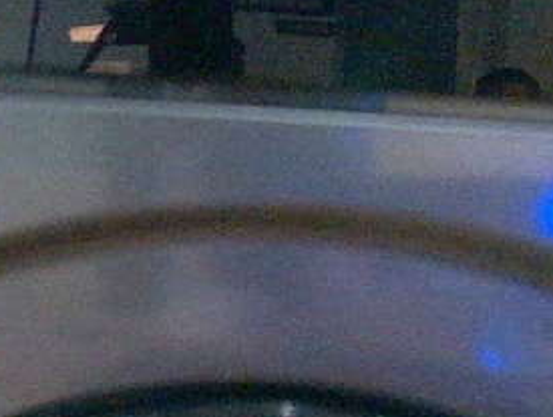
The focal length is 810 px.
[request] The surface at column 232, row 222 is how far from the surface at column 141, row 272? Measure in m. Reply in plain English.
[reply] Between the surface at column 141, row 272 and the surface at column 232, row 222, the distance is 0.030 m.
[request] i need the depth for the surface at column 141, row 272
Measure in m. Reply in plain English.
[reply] Seen from the camera, the surface at column 141, row 272 lies at a depth of 0.234 m.
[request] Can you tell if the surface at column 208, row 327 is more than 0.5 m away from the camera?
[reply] No
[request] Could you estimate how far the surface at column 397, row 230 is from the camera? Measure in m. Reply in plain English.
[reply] From the lens, the surface at column 397, row 230 is about 0.239 m away.
